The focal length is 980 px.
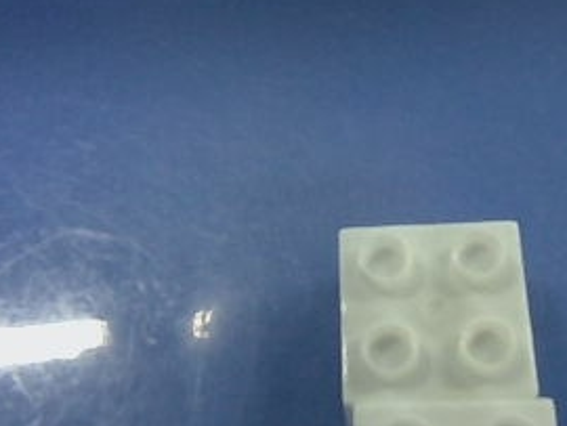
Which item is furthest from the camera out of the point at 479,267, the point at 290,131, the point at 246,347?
the point at 290,131

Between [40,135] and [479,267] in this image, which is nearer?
[479,267]

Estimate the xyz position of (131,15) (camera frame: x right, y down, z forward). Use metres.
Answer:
(-0.034, -0.045, 0.225)

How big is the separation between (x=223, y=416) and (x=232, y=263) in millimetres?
30

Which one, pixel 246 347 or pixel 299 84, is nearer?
pixel 246 347

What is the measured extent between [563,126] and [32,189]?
11.1 centimetres

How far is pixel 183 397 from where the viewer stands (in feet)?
0.601

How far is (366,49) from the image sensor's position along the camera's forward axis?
215 mm

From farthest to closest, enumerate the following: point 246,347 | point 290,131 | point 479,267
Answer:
point 290,131 → point 246,347 → point 479,267

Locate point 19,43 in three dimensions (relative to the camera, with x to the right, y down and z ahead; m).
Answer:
(-0.059, -0.038, 0.224)

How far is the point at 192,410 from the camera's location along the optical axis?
0.597 ft

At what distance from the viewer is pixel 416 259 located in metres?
0.169

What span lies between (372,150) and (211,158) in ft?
0.111

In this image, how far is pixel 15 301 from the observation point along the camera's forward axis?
0.641ft

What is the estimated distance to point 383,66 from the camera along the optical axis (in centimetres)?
21.3

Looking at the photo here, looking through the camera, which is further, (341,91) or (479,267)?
(341,91)

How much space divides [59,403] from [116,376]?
0.036 feet

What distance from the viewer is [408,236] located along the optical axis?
171 millimetres

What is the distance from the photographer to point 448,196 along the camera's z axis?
7.75 inches

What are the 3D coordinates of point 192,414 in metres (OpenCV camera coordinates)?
(-0.016, 0.037, 0.182)

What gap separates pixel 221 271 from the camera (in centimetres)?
19.4

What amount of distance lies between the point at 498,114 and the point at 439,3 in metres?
0.032
